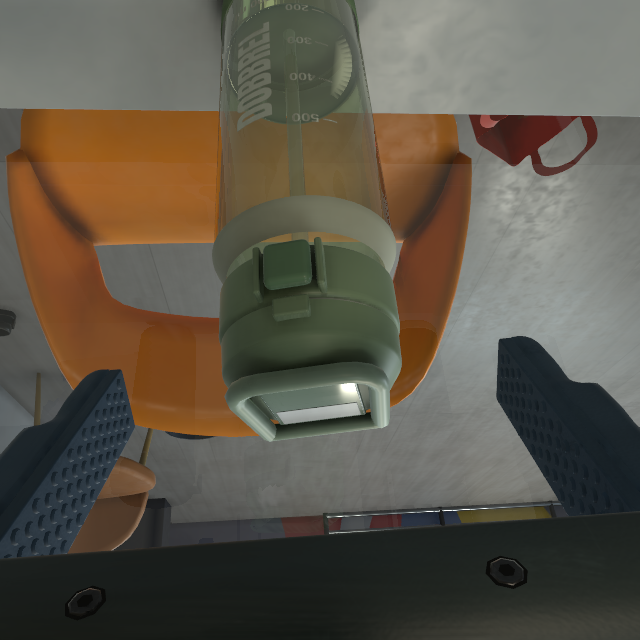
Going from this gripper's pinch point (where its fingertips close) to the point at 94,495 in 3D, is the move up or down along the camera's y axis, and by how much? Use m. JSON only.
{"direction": "down", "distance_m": 0.024}

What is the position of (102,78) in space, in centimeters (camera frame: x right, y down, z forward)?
(-13.5, -14.9, 34.5)

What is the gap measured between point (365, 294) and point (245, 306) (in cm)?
4.1

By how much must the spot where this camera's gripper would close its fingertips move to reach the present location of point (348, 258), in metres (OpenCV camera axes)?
(0.012, -0.040, 0.031)

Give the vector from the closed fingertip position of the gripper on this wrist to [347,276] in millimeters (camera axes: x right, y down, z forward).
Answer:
(12, -33, 27)

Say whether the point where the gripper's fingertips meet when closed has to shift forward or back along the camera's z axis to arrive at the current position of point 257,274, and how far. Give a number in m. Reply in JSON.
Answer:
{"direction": "forward", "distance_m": 0.022}

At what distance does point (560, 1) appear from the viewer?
0.322 m

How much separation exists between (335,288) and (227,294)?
4.2 centimetres

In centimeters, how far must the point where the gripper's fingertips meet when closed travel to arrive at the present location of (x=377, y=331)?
3.6

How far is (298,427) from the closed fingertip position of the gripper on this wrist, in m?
0.059

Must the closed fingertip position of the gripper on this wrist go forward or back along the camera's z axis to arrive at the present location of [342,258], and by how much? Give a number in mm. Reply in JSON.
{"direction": "forward", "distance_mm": 30}

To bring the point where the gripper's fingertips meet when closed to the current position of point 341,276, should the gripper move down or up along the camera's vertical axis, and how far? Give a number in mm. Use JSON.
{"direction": "up", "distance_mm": 33}

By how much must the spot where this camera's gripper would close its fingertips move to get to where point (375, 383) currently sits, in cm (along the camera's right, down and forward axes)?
(2.0, 0.2, 1.4)

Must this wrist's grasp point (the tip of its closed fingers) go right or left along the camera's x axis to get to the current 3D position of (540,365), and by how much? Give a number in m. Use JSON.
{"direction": "right", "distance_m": 0.058}

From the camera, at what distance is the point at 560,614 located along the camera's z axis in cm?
6.0

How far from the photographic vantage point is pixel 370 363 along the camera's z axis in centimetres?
18.5

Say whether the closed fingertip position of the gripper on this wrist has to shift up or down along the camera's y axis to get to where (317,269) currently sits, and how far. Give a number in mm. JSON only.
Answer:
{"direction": "up", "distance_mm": 35}

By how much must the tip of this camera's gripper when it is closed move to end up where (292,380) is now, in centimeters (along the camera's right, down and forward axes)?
(-0.6, 0.0, 1.1)

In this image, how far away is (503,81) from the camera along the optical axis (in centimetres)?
36.6
